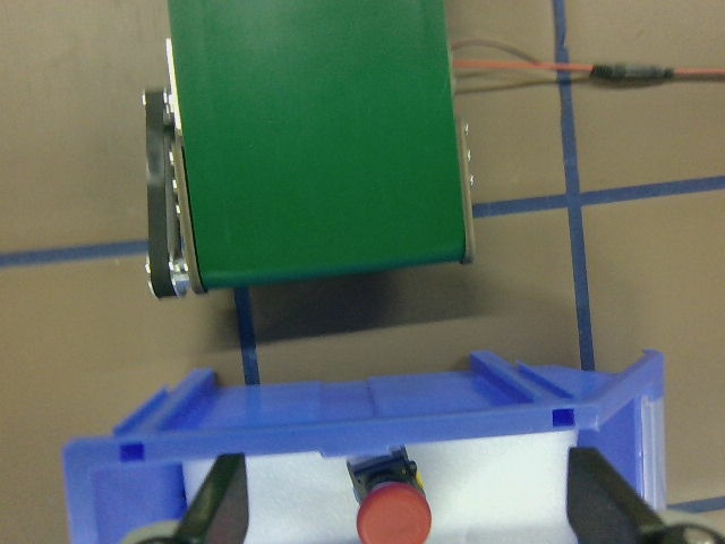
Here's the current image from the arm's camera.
**how much further forward from the gripper tips to the red button
Give it in cm.**
Approx. 10.9 centimetres.

**To aim the TCP right at the red button, is that up or down in the image?**
Direction: down.

